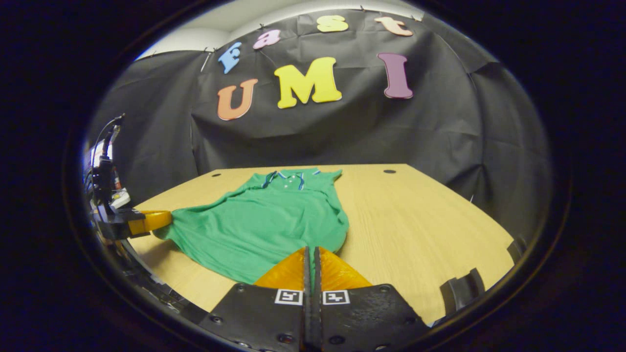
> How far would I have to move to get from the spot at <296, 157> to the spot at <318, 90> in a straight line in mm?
About 432 mm, straight-line.
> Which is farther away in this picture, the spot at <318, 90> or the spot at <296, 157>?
The spot at <296, 157> lies farther out.
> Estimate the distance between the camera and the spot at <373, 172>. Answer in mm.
The spot at <373, 172> sits about 614 mm away.
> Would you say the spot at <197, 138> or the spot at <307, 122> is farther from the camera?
The spot at <197, 138> is further.
